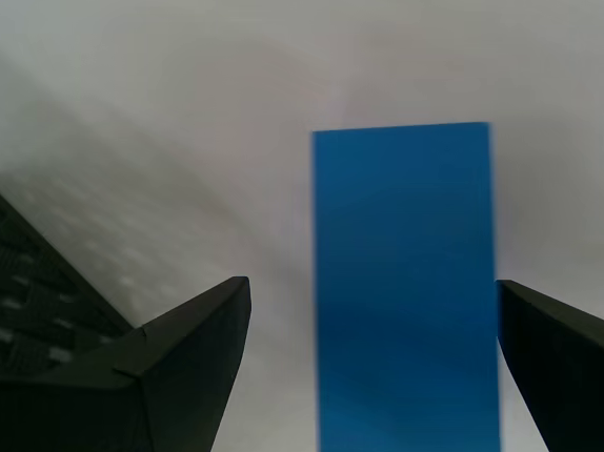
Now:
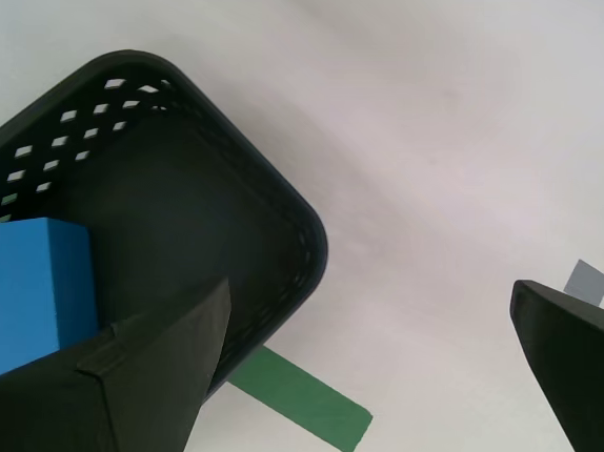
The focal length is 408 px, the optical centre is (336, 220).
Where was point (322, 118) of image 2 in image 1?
[184, 142]
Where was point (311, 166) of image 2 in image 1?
[174, 225]
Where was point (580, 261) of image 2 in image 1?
out of view
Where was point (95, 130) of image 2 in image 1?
out of view
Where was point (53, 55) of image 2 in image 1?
out of view
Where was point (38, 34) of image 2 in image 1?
out of view
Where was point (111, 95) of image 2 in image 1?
out of view
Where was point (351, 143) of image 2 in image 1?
[233, 177]
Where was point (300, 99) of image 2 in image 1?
[149, 117]
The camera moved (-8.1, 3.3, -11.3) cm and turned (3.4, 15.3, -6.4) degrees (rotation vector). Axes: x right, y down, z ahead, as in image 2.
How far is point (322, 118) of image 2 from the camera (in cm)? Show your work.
Match in image 1: (184, 142)
Lens distortion: small
Without the rotation = (184, 142) rotated by (-3.4, -15.3, 6.4) degrees = (56, 132)
Shift in x = 56 - 322 = -266 px
Pixels from centre = 56 - 336 = -280 px
Depth = (focal length · move right - pixels from centre · move ahead) / shift = (408 · (-8.1) - (-280) · (-11.3)) / (-266) = (-3304.8 - 3164) / (-266) = -6468.8 / (-266) = 24.3 cm
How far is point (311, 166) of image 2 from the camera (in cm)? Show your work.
Match in image 1: (174, 225)
Lens distortion: small
Without the rotation = (174, 225) rotated by (-3.4, -15.3, 6.4) degrees = (28, 224)
Shift in x = 28 - 311 = -283 px
Pixels from centre = 28 - 336 = -308 px
Depth = (focal length · move right - pixels from centre · move ahead) / shift = (408 · (-8.1) - (-308) · (-11.3)) / (-283) = (-3304.8 - 3480.4) / (-283) = -6785.2 / (-283) = 24.0 cm
